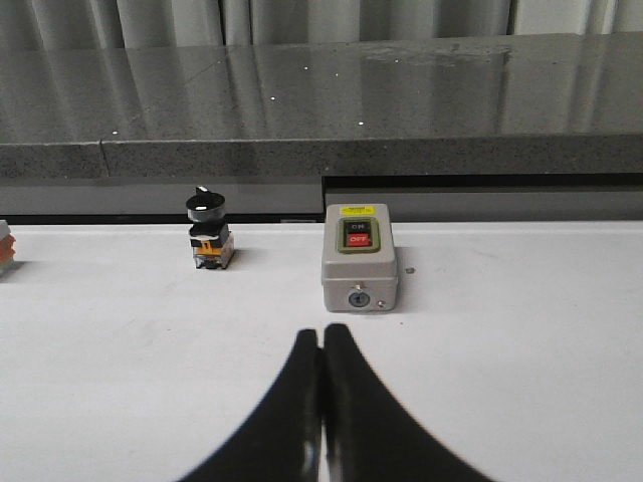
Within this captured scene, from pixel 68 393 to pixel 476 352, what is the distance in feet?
0.922

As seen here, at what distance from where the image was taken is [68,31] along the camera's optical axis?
3.598ft

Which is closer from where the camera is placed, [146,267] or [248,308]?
[248,308]

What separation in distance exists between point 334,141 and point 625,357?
29.4 centimetres

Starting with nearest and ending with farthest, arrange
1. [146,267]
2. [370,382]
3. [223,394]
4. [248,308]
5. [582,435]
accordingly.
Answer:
[370,382] → [582,435] → [223,394] → [248,308] → [146,267]

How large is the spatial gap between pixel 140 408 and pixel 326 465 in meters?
0.267

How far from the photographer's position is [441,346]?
358 millimetres

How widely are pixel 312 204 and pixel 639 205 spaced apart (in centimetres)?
32.9

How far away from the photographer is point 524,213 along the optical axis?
51.4cm

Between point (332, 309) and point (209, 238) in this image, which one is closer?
point (332, 309)

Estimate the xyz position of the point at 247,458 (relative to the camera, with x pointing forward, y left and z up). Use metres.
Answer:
(0.065, 0.009, -0.030)

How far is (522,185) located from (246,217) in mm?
290

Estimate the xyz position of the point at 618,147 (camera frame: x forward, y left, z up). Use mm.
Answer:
(454, -273, 75)

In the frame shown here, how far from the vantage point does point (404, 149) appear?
0.475 metres

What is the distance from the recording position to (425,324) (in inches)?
14.94

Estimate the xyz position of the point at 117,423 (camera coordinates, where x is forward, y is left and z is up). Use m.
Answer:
(0.313, 0.126, -0.122)

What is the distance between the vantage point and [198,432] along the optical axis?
0.305m

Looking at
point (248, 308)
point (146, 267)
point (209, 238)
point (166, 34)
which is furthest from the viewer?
point (166, 34)

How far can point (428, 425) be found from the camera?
0.301 metres

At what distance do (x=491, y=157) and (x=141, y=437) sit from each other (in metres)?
0.374

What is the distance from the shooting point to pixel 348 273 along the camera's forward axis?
37.6cm

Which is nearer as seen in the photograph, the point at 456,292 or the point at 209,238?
the point at 456,292

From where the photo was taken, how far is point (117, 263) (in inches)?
18.90
